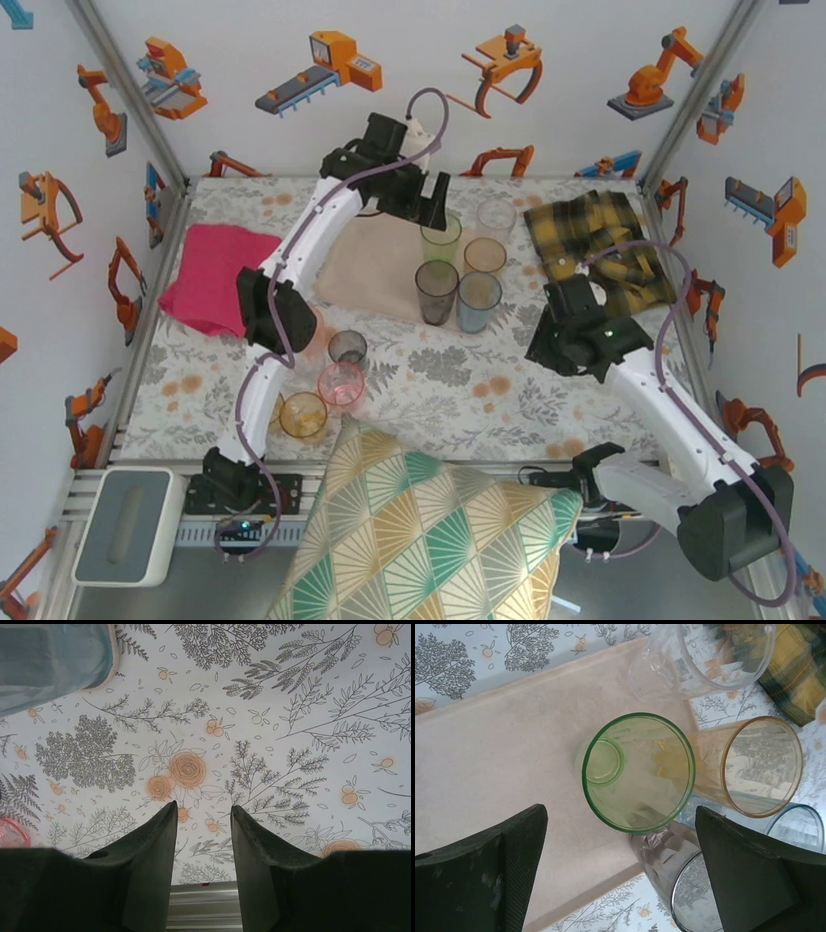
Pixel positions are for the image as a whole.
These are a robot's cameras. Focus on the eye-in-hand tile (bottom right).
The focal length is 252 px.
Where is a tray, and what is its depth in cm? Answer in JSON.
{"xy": [493, 752], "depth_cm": 26.9}
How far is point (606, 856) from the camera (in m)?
0.32
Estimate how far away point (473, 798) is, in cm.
26.9
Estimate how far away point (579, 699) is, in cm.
28.8
